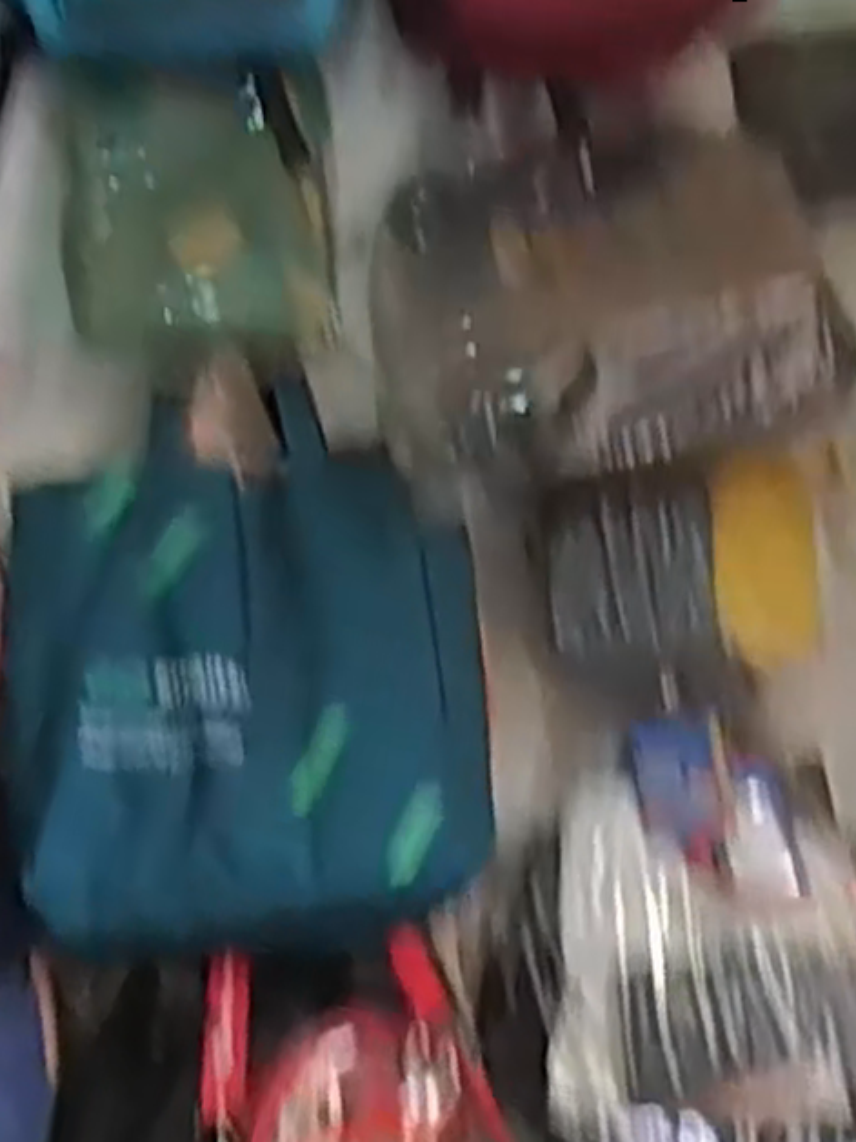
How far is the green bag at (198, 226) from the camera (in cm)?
127.6
